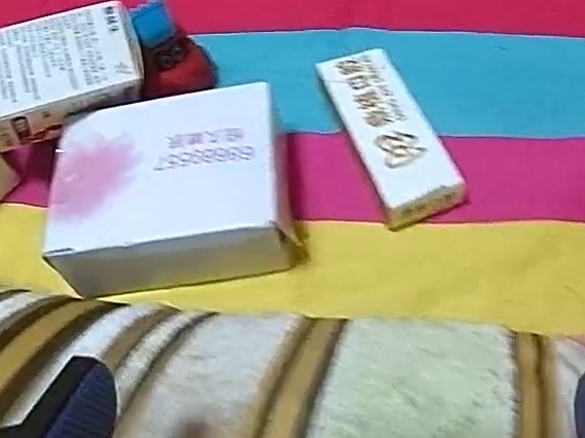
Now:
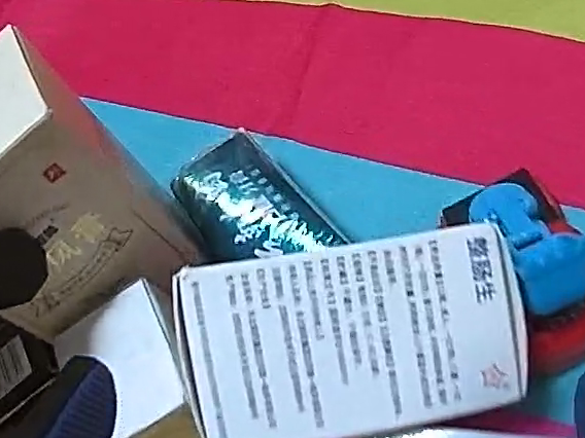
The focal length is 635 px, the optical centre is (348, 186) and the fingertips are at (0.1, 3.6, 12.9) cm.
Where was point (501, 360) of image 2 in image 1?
[125, 61]
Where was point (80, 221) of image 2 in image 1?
out of view
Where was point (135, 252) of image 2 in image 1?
out of view
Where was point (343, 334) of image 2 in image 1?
[46, 55]
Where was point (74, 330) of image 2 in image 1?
out of view
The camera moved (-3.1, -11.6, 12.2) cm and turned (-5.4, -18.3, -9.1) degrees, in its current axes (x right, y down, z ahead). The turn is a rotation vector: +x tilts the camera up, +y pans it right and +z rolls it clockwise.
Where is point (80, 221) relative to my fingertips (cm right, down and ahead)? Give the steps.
In image 1: out of view, so can't triangulate
Estimated depth ≈ 14.3 cm
Right of the camera ≈ -6.4 cm
Down from the camera ≈ 0.8 cm
From the fingertips = (right, down, depth) - fingertips = (-6.4, 0.8, 14.3) - (0.1, 3.6, 12.9) = (-6.5, -2.8, 1.4) cm
Would the fingertips close on that exact spot? no
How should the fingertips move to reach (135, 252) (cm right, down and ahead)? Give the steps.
In image 1: out of view, so can't triangulate
Estimated depth ≈ 16.0 cm
Right of the camera ≈ -5.6 cm
Down from the camera ≈ 1.7 cm
From the fingertips = (right, down, depth) - fingertips = (-5.6, 1.7, 16.0) - (0.1, 3.6, 12.9) = (-5.7, -1.9, 3.1) cm
Would the fingertips close on that exact spot? no
